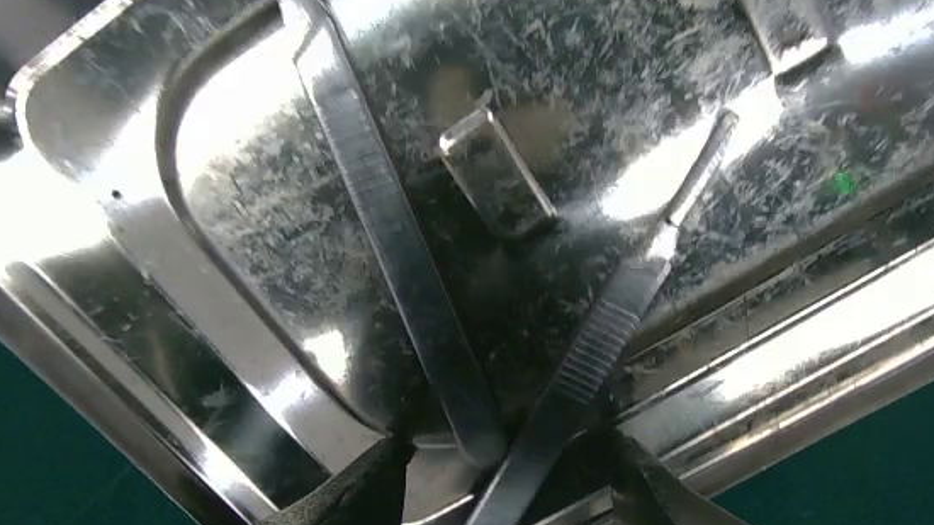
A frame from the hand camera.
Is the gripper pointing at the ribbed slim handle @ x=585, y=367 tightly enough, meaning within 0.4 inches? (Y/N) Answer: N.
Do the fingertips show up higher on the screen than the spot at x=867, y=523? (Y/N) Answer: Y.
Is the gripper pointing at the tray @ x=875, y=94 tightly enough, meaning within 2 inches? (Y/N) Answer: N.
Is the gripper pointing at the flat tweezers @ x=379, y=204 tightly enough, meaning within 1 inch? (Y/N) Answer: N.
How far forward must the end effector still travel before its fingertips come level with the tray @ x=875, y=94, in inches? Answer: 1.5
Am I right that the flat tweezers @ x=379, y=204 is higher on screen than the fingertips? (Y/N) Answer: Y.
